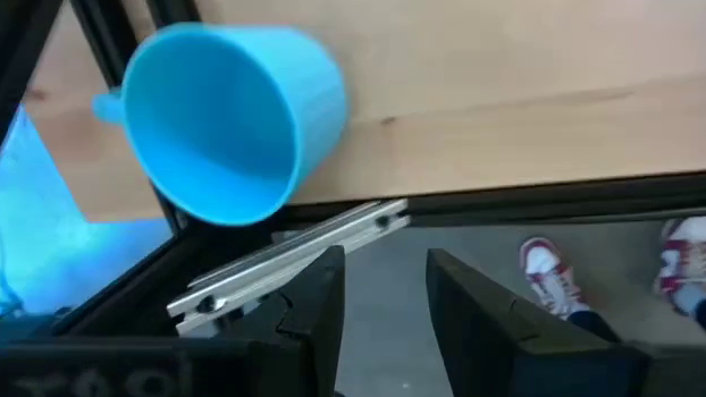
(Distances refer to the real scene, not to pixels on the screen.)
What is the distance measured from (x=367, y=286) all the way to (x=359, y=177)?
3.887 feet

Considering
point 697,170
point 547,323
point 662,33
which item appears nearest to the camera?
point 547,323

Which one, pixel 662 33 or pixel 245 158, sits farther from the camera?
pixel 245 158

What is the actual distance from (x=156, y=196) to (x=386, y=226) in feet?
0.66

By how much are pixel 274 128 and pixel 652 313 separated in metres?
1.39

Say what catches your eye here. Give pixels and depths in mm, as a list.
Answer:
- blue cup [227, 119]: 236 mm

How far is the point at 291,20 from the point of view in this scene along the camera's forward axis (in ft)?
0.72

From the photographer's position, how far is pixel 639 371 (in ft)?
0.12

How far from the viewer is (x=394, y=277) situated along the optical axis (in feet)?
4.36

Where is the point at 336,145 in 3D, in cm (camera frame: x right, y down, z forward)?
(-1.1, -3.5, 24.4)

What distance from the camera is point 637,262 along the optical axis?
3.519 ft

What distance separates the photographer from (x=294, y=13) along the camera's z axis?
0.22m

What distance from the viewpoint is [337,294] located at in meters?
0.09

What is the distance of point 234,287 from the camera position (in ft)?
0.70

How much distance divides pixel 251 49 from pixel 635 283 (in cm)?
134.8

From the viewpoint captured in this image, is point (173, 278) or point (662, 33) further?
point (173, 278)

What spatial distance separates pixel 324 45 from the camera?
21.9 centimetres

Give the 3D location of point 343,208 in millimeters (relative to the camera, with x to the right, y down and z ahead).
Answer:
(-7, 7, 263)
